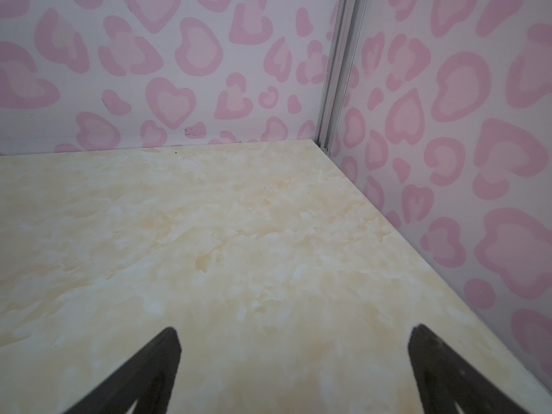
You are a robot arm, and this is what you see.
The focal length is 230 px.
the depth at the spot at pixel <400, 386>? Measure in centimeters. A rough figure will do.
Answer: Roughly 17 cm.
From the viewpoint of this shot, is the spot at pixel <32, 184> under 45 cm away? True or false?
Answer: True.
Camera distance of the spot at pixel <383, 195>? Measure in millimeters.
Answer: Roughly 396 mm.
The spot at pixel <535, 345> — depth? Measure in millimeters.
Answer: Roughly 219 mm.
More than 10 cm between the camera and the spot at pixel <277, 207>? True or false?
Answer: True.
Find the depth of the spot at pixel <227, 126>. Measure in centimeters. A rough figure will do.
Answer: Roughly 45 cm.
